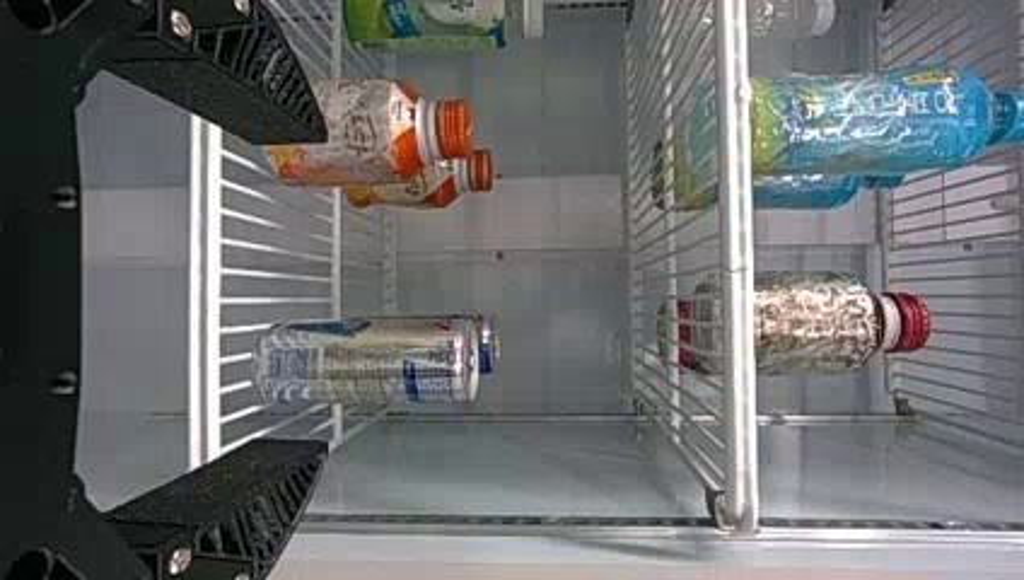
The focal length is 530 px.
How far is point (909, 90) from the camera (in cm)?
30.6
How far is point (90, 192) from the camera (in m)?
0.643
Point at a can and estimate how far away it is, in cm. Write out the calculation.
Pixel: (368, 358)
Edge pixels: (365, 317), (365, 402)
Size in the image = 402 − 317 = 85 px
True size ≈ 5.3 cm
Depth = focal length × true size / size in the image = 530 × 5.3 / 85 = 33.0 cm
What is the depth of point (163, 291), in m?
0.649
